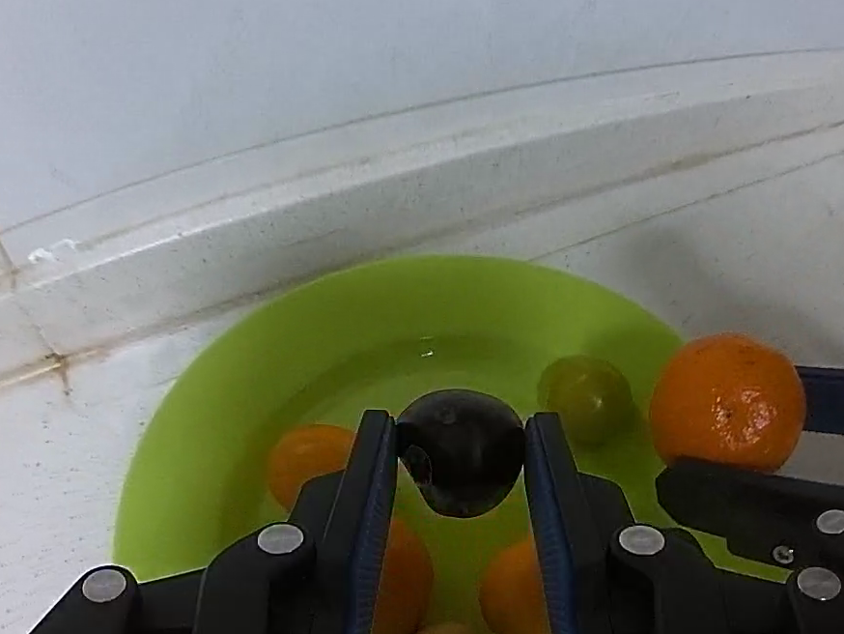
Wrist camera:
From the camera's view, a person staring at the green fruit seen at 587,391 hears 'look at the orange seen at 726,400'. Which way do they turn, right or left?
Right
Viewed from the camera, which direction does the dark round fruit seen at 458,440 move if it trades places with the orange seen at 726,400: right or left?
Right
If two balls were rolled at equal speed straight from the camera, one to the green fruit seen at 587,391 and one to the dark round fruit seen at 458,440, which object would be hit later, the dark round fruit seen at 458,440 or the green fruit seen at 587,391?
The green fruit
